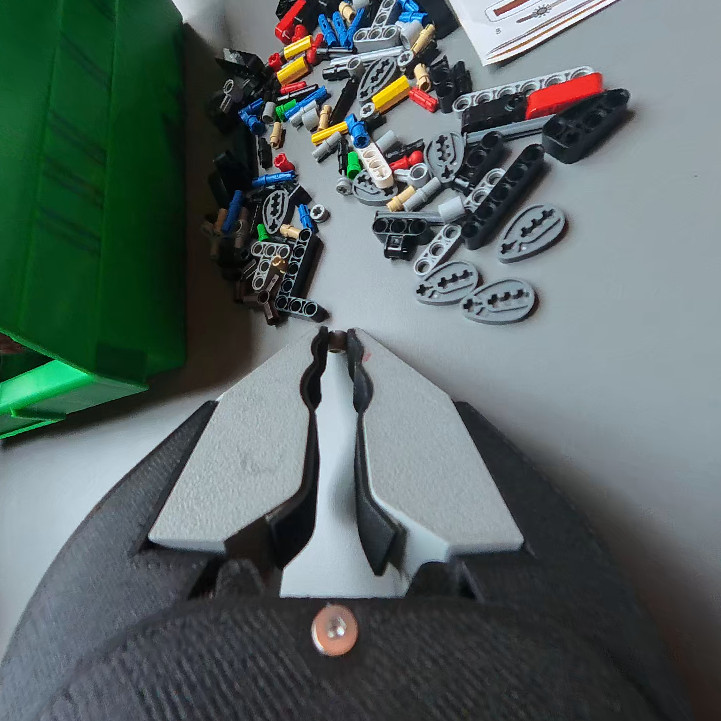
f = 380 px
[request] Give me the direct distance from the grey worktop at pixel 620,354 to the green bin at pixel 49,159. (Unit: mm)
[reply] The grey worktop at pixel 620,354 and the green bin at pixel 49,159 are 213 millimetres apart.
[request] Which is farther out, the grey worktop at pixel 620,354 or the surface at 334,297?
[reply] Looking at the grey worktop at pixel 620,354 and the surface at 334,297, the one further back is the surface at 334,297.
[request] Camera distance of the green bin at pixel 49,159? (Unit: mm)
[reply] The green bin at pixel 49,159 appears at a camera distance of 140 millimetres.
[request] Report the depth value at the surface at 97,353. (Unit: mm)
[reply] The camera sees the surface at 97,353 at a depth of 141 millimetres.
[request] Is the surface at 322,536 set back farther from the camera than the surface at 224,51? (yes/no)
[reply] No.
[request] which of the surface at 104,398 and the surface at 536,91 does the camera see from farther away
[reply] Between the surface at 536,91 and the surface at 104,398, the one that lies farther from the camera is the surface at 104,398.
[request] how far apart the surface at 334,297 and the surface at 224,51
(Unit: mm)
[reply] distance from the surface at 334,297 to the surface at 224,51 is roughly 180 millimetres
